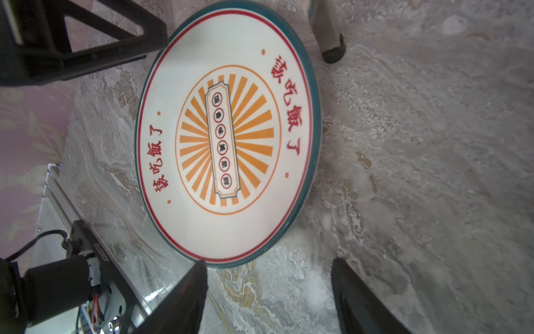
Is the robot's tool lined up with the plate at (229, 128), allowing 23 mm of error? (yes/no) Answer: No.
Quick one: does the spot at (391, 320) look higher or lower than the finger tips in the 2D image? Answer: Lower.
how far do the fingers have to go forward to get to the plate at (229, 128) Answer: About 97 mm.
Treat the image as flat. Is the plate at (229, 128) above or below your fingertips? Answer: Above.
